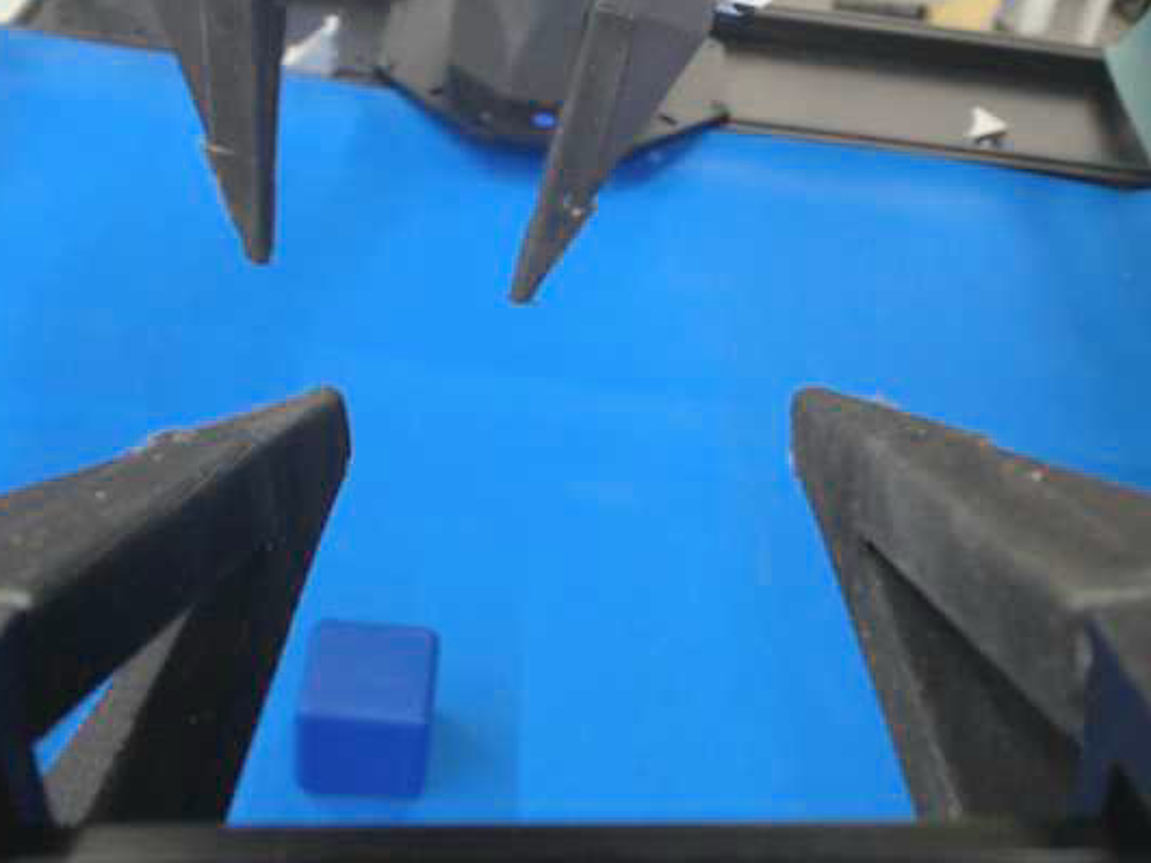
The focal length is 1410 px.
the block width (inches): 1.5
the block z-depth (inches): 16.3
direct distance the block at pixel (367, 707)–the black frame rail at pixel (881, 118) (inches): 20.9
